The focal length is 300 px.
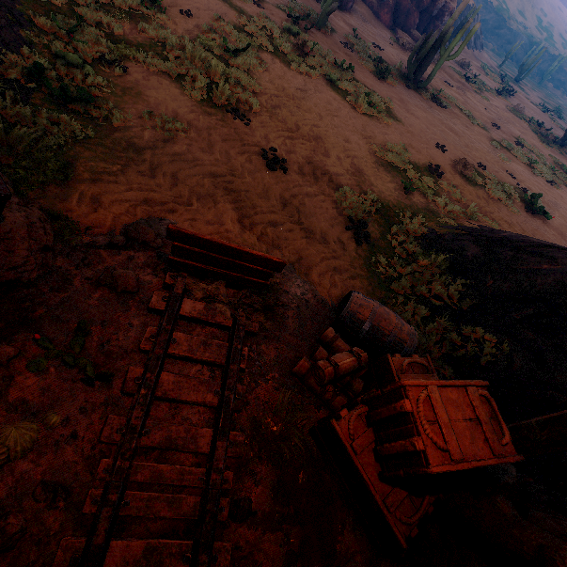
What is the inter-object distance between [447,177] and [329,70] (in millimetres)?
5797

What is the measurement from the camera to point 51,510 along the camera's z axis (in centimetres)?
208

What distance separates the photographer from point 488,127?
16519 millimetres

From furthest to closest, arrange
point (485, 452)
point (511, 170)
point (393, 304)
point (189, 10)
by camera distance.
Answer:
1. point (511, 170)
2. point (189, 10)
3. point (393, 304)
4. point (485, 452)

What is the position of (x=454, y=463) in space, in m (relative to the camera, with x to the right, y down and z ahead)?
(1.28, 1.34, 2.27)

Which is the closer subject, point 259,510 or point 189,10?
point 259,510

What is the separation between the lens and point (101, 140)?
184 inches

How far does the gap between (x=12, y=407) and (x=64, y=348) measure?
54cm

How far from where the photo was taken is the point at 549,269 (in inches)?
198

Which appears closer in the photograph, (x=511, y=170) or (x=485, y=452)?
(x=485, y=452)

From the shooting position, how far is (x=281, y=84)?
345 inches

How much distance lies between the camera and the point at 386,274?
5.54 meters

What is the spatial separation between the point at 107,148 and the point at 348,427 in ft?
16.8

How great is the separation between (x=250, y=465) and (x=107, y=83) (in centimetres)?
684

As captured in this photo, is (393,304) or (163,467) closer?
(163,467)

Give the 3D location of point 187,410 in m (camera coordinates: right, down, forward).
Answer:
(-0.88, 1.17, 2.80)

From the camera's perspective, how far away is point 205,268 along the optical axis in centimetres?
321

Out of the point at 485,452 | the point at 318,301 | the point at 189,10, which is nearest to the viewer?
the point at 485,452

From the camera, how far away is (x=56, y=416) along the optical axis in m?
2.38

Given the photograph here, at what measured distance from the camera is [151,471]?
2.40m

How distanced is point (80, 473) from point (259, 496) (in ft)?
4.64

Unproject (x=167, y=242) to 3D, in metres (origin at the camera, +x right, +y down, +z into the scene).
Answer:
(-1.52, -0.55, 3.95)

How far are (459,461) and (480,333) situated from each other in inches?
111
